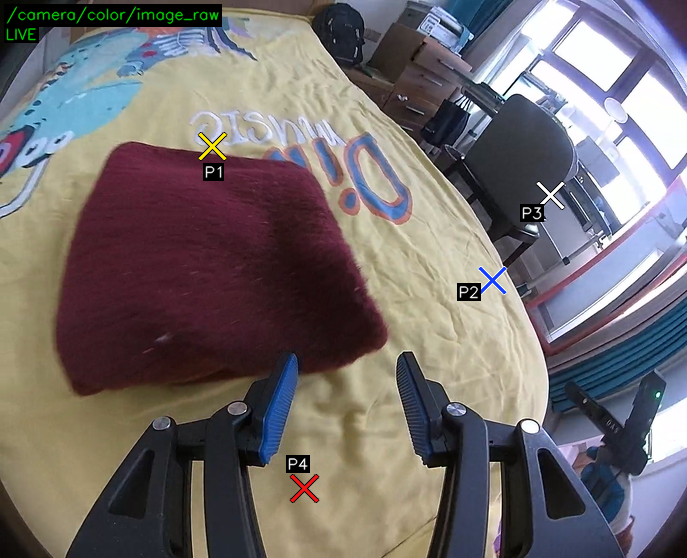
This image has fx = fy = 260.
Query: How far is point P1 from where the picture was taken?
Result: ~30.1 cm
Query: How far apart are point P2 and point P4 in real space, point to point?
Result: ~43.2 cm
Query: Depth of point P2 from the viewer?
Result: ~42.2 cm
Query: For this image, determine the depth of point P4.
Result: ~17.5 cm
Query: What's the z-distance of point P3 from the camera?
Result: ~67.2 cm
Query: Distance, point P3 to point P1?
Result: ~99.9 cm
